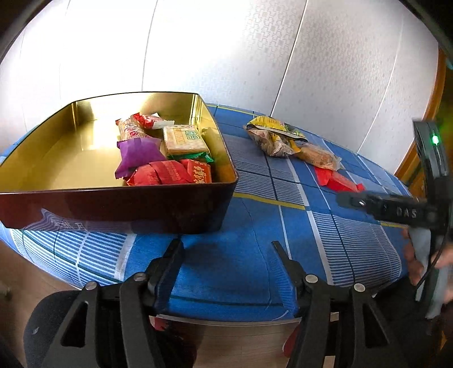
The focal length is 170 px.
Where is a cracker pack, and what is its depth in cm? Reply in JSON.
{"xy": [184, 139], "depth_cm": 20.0}
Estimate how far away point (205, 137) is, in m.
0.21
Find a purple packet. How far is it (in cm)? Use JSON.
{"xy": [139, 154], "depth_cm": 14.5}
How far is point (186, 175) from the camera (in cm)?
13.0
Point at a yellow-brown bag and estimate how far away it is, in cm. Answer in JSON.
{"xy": [271, 136], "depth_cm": 26.6}
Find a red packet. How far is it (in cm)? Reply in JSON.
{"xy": [336, 180], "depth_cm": 23.7}
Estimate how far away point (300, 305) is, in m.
0.06
